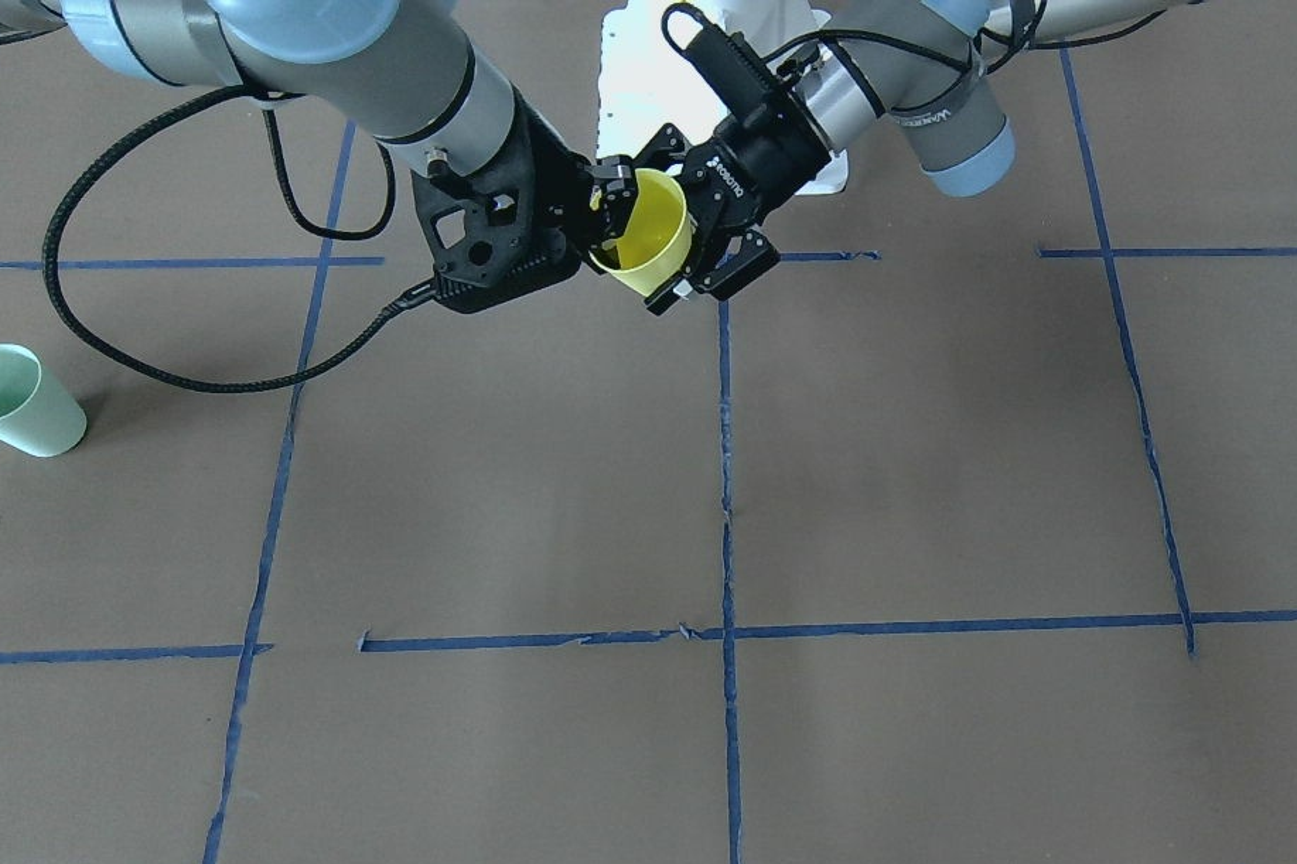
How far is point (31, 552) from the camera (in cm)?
84.1
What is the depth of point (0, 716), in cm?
78.1
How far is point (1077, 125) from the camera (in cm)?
108.8
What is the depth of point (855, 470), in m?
0.906
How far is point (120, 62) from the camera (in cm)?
50.2
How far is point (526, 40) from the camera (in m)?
1.112
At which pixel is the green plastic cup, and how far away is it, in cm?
(4, 388), 85.0 cm
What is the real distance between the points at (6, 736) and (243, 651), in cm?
18.4
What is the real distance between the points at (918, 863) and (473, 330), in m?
0.642
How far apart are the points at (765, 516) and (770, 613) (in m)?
0.091
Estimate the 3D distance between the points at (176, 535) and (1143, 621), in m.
0.846
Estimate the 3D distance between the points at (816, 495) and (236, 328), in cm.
57.8
